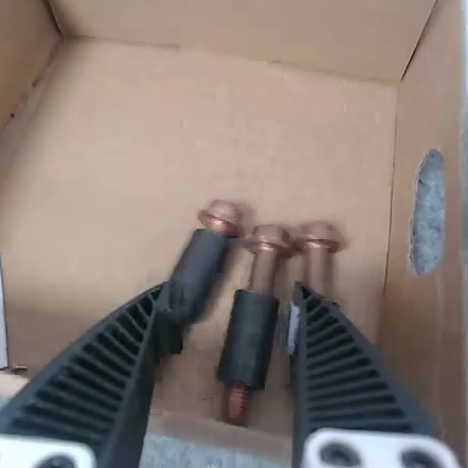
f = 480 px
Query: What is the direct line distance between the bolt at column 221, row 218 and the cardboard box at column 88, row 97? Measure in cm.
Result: 9.8 cm
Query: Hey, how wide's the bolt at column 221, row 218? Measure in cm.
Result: 1.9 cm
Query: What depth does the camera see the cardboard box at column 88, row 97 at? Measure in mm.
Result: 237 mm
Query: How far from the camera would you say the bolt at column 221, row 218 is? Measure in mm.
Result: 197 mm
